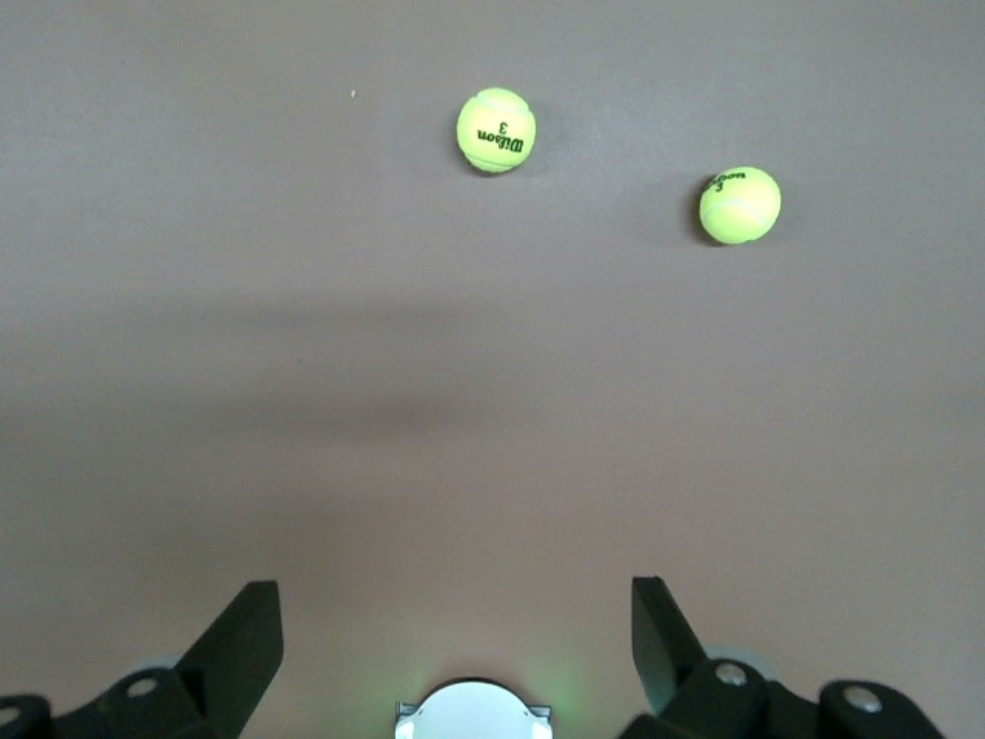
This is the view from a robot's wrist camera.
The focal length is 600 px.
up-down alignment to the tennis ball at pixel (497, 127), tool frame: up by 223 millimeters
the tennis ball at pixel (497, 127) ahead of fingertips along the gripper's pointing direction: 358 millimeters
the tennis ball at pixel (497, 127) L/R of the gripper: right
